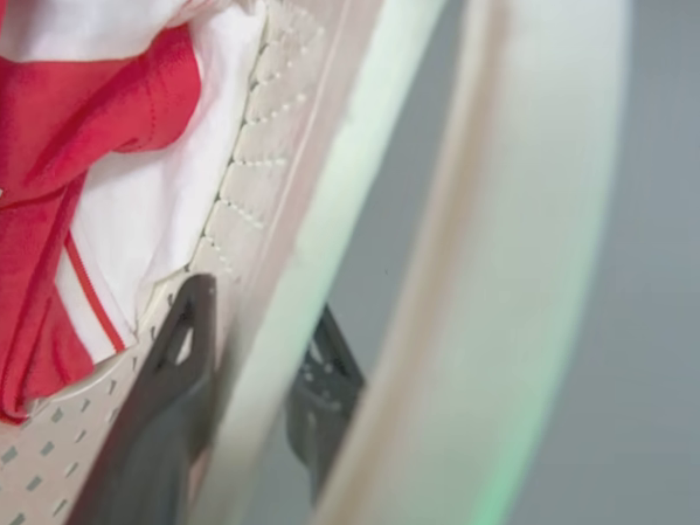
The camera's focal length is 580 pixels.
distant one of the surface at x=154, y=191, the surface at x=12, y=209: the surface at x=154, y=191
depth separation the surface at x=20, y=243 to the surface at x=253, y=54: 0.029 m
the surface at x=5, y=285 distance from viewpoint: 0.181 m
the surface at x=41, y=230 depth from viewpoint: 0.184 m
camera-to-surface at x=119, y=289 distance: 0.204 m
